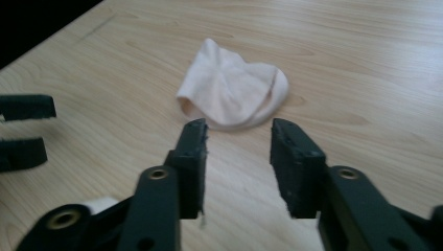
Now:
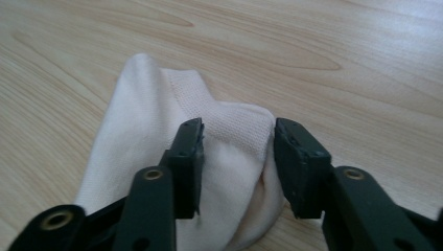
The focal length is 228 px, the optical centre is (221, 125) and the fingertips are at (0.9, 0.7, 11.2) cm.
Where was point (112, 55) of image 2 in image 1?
[186, 51]
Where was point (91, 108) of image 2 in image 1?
[175, 74]
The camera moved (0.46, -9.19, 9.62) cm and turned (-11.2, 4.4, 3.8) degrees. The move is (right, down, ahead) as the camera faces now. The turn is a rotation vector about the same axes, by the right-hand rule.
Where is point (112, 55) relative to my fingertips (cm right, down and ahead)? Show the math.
Same point in image 1: (186, 51)
Lens distortion: small
Without the rotation = (186, 51) rotated by (11.2, -4.4, -3.8) degrees = (157, -1)
Shift in y = -1 - 55 = -56 px
Pixels from centre = -1 - 125 = -126 px
Depth = (focal length × move down - pixels from centre × move ahead) / shift = (228 × (-9.19) - (-126) × 9.62) / (-56) = (-2095.32 - (-1212.12)) / (-56) = -883.2 / (-56) = 15.8 cm
Right of the camera = (x - centre x) × depth / focal length = (112 - 221) × 15.8 / 228 = -7.6 cm
Down from the camera = (y - centre y) × depth / focal length = (55 - 125) × 15.8 / 228 = -4.9 cm
From the fingertips = (right, down, depth) - fingertips = (-7.6, -4.9, 15.8) - (0.9, 0.7, 11.2) = (-8.5, -5.6, 4.6) cm
If I closed now, would that point be between the fingertips? no
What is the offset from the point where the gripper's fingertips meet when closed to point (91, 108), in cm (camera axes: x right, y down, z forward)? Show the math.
Same point in image 1: (175, 74)
Lens distortion: small
Without the rotation = (175, 74) rotated by (11.2, -4.4, -3.8) degrees = (148, 27)
Shift in y = 27 - 108 = -81 px
Pixels from centre = 27 - 125 = -98 px
Depth = (focal length × move down - pixels from centre × move ahead) / shift = (228 × (-9.19) - (-98) × 9.62) / (-81) = (-2095.32 - (-942.76)) / (-81) = -1152.56 / (-81) = 14.2 cm
Right of the camera = (x - centre x) × depth / focal length = (91 - 221) × 14.2 / 228 = -8.1 cm
Down from the camera = (y - centre y) × depth / focal length = (108 - 125) × 14.2 / 228 = -1.1 cm
From the fingertips = (right, down, depth) - fingertips = (-8.1, -1.1, 14.2) - (0.9, 0.7, 11.2) = (-9.0, -1.8, 3.0) cm
If I closed now, would that point be between the fingertips? no
